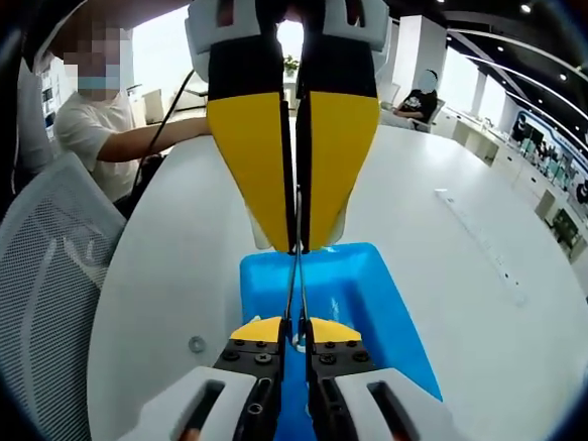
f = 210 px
Q: Find the distance between the point at <137, 140> and the camera.
A: 41.4 cm
Q: Which is closest to the camera between the tabletop at <155, 280> and the container at <376, 310>?
A: The container
Q: Compute the depth of the point at <364, 299> in camera coordinates.
A: 18.7 cm
Q: Need depth of the point at <316, 366> from the camera.
A: 6.3 cm
Q: Which has the larger depth value, the point at <457, 286> or the point at <283, 391>?
A: The point at <457, 286>
